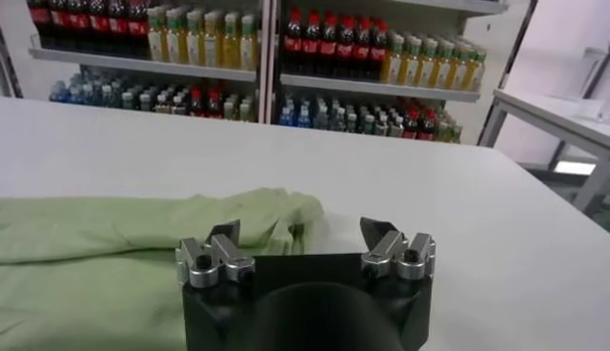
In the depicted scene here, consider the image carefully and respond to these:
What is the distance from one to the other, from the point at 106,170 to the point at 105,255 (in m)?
0.152

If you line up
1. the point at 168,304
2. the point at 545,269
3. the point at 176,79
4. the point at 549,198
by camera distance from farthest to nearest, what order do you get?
the point at 176,79, the point at 549,198, the point at 545,269, the point at 168,304

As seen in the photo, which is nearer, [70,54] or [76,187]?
[76,187]

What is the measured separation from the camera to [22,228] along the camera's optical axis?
0.275m

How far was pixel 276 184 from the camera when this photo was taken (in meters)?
0.393

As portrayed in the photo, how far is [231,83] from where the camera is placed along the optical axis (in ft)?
5.059

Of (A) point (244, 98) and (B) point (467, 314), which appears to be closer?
(B) point (467, 314)

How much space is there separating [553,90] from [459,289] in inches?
96.37

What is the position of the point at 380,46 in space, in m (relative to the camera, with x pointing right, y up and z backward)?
(0.303, 0.557, -1.320)

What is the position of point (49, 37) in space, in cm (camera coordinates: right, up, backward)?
(-105.2, 57.3, -127.1)

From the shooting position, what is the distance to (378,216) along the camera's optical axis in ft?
1.171

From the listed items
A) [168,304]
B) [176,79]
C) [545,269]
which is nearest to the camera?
[168,304]

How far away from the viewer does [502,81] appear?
128.8 cm

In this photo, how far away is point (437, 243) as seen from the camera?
0.324 m

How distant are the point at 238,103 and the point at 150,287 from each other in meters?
1.334

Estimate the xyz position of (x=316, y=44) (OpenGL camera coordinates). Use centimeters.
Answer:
(3.5, 56.1, -131.2)

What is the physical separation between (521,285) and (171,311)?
11.65 inches

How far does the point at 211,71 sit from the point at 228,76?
7.2 centimetres

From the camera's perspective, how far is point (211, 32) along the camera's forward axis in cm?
127.9

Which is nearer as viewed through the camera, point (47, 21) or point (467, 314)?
point (467, 314)

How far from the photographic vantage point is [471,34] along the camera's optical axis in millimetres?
1543

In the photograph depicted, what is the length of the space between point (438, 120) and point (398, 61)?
347 millimetres

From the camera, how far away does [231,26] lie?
1284 mm
